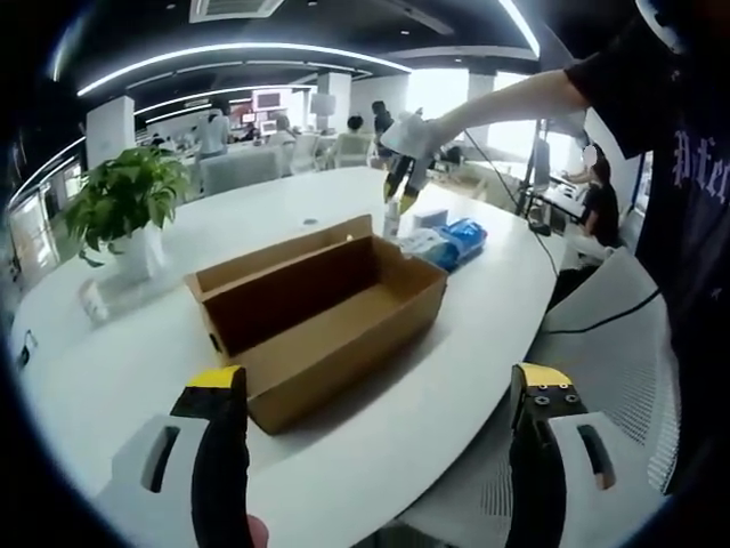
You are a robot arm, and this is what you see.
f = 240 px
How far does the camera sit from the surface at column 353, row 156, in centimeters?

About 283.9cm.

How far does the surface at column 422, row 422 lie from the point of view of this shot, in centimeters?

About 22.7cm.

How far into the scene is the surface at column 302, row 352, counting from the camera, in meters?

About 0.298m.

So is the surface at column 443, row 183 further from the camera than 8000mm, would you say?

No.

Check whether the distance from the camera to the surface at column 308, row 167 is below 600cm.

Yes.

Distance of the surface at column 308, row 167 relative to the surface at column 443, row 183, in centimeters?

About 241.3cm.

